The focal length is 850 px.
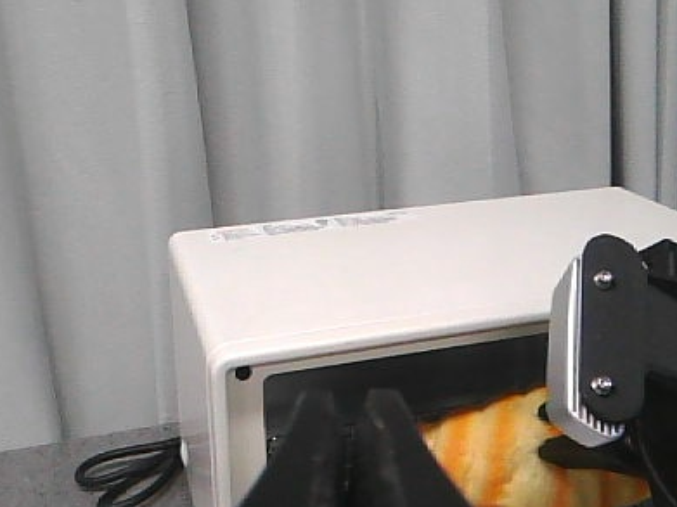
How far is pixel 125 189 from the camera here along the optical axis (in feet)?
2.239

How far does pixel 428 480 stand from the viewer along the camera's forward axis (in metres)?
0.088

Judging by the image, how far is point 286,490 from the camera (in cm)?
8.5

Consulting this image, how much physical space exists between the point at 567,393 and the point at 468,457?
18.6cm

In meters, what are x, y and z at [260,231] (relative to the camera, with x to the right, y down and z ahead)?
(-0.052, -0.015, 0.573)

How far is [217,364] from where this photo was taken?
1.313 feet

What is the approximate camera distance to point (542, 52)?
0.772 metres

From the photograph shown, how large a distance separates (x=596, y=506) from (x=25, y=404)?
0.458 m

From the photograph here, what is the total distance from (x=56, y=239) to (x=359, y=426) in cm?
62.7

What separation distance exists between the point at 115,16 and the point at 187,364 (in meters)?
0.289

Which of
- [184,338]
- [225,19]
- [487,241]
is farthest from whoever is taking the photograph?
[225,19]

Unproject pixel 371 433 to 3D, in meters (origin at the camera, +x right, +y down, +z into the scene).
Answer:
(0.004, 0.020, 0.098)

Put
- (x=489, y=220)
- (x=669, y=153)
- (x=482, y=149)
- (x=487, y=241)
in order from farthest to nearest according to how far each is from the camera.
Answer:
(x=669, y=153) > (x=482, y=149) > (x=489, y=220) > (x=487, y=241)

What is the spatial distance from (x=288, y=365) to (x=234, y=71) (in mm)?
349

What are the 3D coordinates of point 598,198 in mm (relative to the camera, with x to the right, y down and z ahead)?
(195, -42, 640)

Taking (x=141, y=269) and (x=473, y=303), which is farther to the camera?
(x=141, y=269)

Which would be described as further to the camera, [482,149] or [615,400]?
[482,149]

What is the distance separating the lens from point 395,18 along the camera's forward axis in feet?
2.304

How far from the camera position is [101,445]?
0.705 meters

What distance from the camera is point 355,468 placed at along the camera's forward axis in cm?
9.4

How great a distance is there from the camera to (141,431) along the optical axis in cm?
73.0

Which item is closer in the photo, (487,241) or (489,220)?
(487,241)

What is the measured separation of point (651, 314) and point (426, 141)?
429mm
